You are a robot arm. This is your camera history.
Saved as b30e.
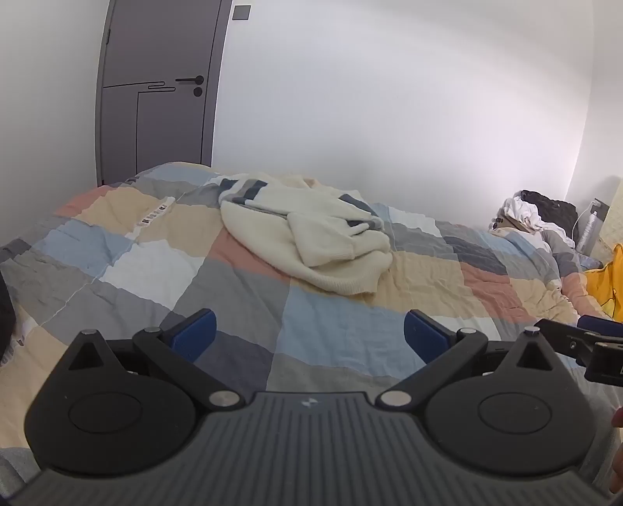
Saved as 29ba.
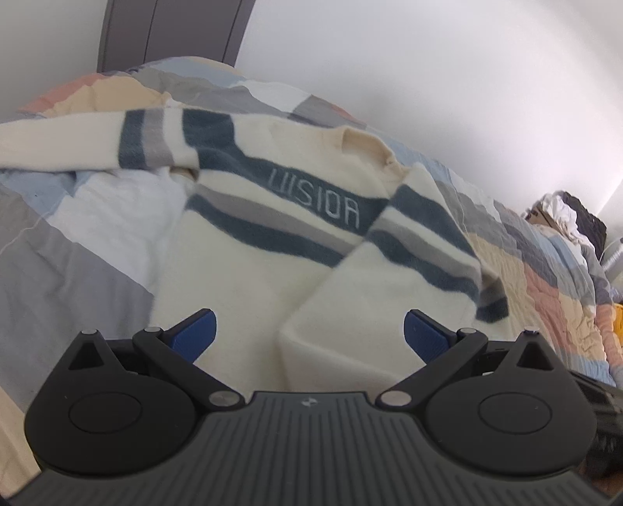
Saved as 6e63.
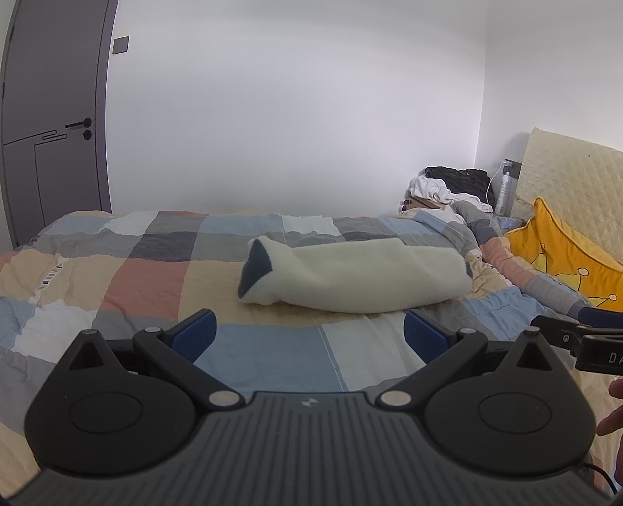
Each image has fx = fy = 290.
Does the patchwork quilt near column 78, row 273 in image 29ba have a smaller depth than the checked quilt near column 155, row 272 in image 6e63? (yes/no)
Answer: Yes.
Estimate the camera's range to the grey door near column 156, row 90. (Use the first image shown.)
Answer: About 1313 millimetres.
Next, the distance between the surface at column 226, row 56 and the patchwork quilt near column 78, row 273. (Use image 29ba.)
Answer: About 1261 millimetres.
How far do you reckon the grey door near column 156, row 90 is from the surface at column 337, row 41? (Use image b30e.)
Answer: About 1025 millimetres.
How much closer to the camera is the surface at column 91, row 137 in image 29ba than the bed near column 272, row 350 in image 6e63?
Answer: 134 millimetres.
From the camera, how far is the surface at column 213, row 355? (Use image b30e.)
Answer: About 375 millimetres.
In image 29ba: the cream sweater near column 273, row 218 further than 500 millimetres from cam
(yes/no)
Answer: No.
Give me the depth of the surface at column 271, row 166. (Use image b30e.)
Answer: About 1441 millimetres.
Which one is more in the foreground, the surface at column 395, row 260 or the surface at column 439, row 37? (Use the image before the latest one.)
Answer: The surface at column 395, row 260.
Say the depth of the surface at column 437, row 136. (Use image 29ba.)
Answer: About 1097 millimetres.
